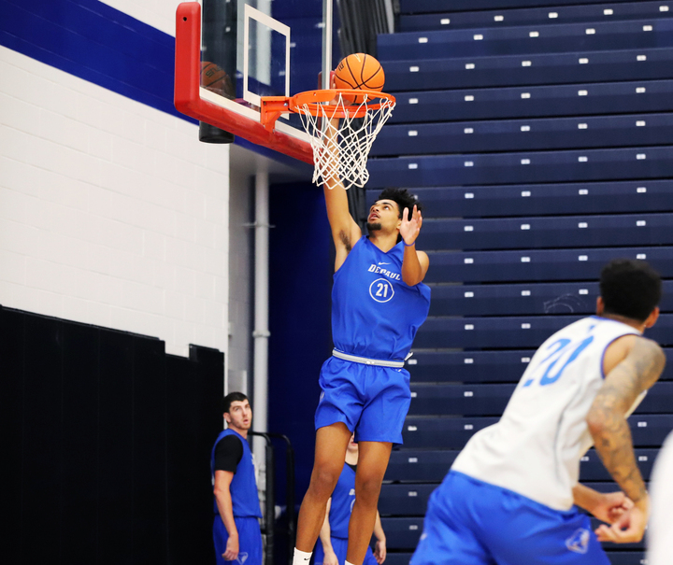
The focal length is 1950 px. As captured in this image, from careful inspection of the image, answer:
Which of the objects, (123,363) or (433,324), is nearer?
(123,363)

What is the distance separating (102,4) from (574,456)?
856 cm

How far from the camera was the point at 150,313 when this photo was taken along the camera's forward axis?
1439 centimetres

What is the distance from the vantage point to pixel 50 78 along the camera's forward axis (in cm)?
1262

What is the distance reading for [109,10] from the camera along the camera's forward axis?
13.8 m

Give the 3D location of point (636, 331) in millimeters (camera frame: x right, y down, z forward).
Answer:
(912, 151, 5922)

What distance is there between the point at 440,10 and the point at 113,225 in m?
8.93

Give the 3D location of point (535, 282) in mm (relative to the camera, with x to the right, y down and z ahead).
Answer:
(1919, 0, 18797)

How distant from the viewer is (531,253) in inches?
728

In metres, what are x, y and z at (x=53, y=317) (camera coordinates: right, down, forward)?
(-1.78, 0.22, 12.27)

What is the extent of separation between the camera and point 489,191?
18.9 metres

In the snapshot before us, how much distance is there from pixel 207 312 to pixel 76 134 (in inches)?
119

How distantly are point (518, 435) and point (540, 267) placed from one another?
1268 centimetres

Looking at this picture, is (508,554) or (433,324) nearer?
(508,554)

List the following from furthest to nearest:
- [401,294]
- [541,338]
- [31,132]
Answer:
[541,338]
[31,132]
[401,294]

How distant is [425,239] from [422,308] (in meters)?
8.22

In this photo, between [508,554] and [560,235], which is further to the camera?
[560,235]

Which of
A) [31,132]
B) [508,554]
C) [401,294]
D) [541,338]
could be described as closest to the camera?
[508,554]

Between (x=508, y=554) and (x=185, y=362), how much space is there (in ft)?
30.4

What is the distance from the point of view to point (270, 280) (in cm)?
1887

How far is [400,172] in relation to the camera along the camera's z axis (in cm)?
1911

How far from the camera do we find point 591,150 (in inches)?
744

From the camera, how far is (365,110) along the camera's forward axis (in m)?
11.2
